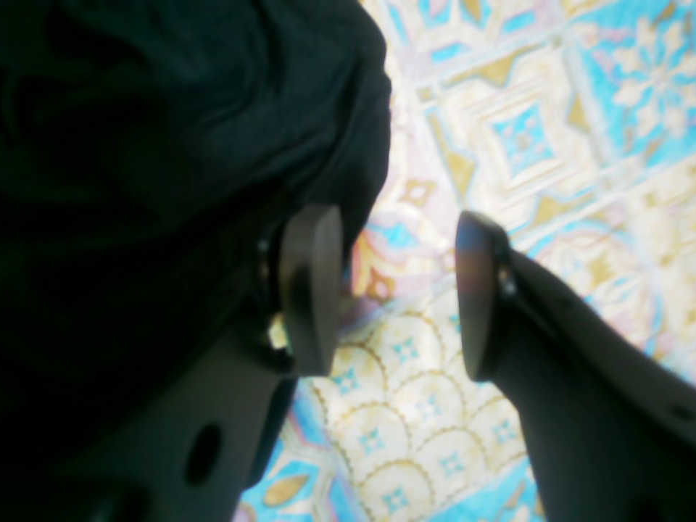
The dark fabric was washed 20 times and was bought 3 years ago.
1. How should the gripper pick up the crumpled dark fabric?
Pinch a raised fold gently between the jaws and lift slowly so it doesn't drag the surface beneath.
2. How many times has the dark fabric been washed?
20 times
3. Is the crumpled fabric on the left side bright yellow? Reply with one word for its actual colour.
Black
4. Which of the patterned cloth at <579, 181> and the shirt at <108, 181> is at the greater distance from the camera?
the patterned cloth
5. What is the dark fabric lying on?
A colourful patterned surface
